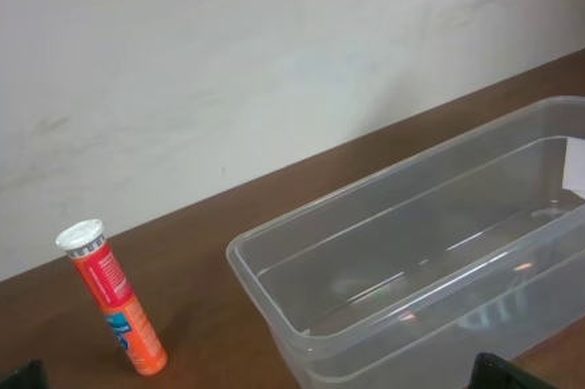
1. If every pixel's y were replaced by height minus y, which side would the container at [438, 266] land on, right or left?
Right.
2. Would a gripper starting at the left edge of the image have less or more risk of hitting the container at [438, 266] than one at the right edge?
Less.
